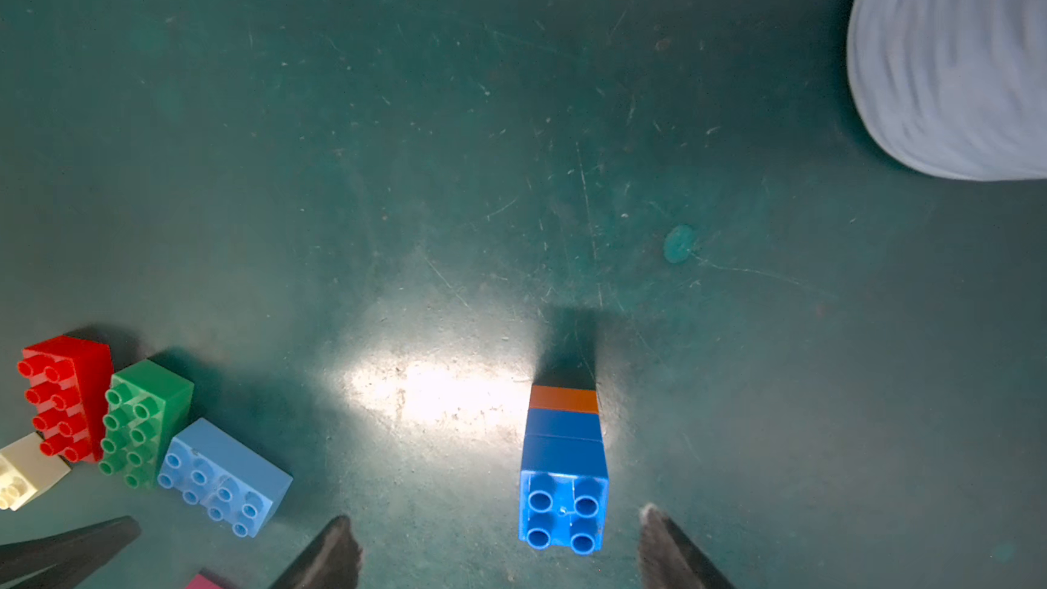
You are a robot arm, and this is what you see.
Prompt: Pick the item nearer the photo's left edge: the light blue brick at column 223, row 478 or the orange brick at column 549, row 398?
Response: the light blue brick

Prompt: If a gripper meant to grasp the leftmost of the orange brick at column 549, row 398 or the light blue brick at column 223, row 478 in the image slipped onto the other one, which did it end up grasping?
Response: the orange brick

